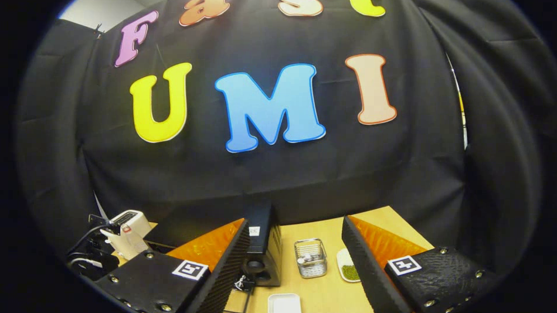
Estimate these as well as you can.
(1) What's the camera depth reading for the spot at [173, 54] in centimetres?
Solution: Approx. 54.3cm
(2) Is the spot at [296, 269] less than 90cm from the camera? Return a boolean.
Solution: True
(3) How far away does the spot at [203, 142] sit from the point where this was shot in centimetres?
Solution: Approx. 61.7cm
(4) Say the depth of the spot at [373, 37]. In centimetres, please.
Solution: Approx. 50.8cm
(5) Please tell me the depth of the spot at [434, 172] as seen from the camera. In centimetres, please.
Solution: Approx. 54.4cm
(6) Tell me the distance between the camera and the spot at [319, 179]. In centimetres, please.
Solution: Approx. 62.4cm
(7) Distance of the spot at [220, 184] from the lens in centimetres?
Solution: Approx. 64.5cm
